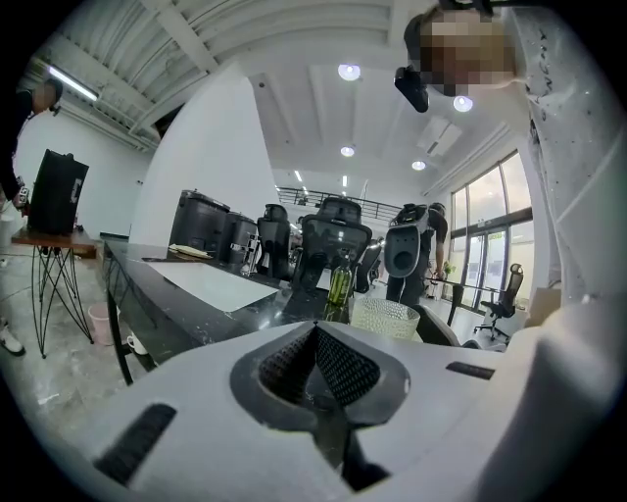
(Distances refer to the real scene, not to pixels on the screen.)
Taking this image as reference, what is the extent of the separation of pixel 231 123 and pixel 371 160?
532.1 cm

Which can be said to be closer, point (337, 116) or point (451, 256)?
point (337, 116)

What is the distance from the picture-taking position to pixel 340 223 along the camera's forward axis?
1016 millimetres

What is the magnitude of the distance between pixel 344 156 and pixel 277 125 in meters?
2.889

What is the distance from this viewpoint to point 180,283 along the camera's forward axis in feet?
0.938

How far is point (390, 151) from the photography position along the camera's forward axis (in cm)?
458.4

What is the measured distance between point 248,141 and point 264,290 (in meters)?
2.865

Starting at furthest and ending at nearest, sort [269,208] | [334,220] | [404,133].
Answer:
[404,133]
[269,208]
[334,220]

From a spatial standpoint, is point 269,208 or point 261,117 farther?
point 261,117

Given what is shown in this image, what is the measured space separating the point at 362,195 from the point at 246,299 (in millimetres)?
7731

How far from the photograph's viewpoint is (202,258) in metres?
0.646

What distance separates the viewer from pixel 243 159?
214.2 centimetres

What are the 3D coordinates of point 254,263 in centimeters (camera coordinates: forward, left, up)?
(64.9, 28.0, -6.3)

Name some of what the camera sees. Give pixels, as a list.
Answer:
- cup (384, 317)

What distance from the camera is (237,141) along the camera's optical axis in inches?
73.91

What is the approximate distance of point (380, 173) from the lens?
5672mm

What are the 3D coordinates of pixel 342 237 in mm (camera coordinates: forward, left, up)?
(1069, -199, 86)

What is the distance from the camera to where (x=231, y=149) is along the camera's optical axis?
1.795m
